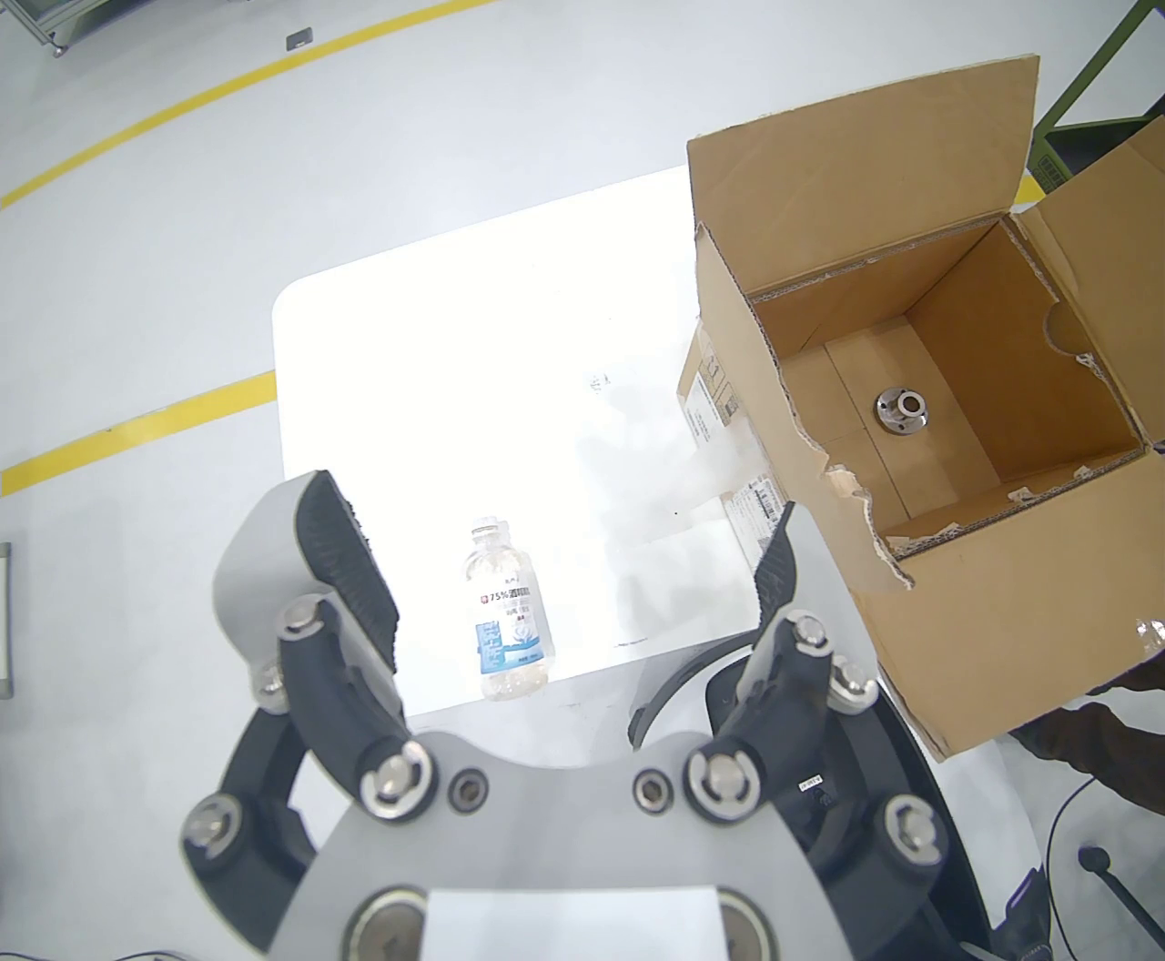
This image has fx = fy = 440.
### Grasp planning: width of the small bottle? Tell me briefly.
Best guess: 7.3 cm.

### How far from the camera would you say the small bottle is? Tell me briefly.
About 42.3 cm.

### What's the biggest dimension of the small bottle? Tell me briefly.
Looks like 17.8 cm.

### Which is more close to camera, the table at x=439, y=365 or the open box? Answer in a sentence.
The closer one is the open box.

